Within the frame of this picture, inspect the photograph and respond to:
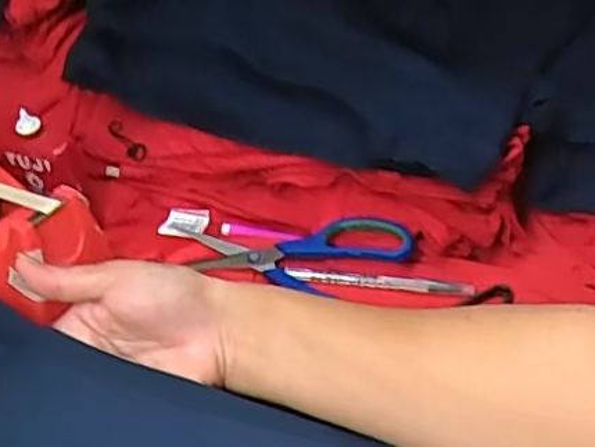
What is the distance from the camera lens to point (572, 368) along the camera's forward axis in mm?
352

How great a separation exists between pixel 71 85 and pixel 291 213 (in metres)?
0.222

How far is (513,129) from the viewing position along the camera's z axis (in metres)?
0.556

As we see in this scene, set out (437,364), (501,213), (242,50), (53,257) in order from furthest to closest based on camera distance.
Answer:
1. (242,50)
2. (501,213)
3. (53,257)
4. (437,364)

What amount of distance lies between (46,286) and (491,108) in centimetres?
32.5

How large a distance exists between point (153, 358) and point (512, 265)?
27.7cm

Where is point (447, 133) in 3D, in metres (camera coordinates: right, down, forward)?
(0.100, -0.060, 0.533)

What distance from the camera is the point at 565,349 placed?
35.7cm

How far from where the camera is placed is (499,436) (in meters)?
0.364

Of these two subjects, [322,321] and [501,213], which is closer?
[322,321]

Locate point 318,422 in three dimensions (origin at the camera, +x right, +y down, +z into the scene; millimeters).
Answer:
(10, 100, 400)

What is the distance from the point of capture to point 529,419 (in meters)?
0.358

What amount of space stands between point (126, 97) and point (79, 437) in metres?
0.337

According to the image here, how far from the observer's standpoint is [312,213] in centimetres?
59.3

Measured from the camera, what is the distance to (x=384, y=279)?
550mm

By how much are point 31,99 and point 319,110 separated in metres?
0.257

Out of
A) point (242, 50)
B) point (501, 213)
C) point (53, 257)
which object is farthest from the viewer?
point (242, 50)

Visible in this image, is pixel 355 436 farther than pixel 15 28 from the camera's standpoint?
No

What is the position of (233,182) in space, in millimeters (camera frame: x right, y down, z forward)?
(-50, -32, 623)

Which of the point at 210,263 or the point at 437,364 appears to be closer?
the point at 437,364

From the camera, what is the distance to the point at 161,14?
61.7 centimetres

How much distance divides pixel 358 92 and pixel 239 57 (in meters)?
0.109

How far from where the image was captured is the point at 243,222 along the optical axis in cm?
61.3
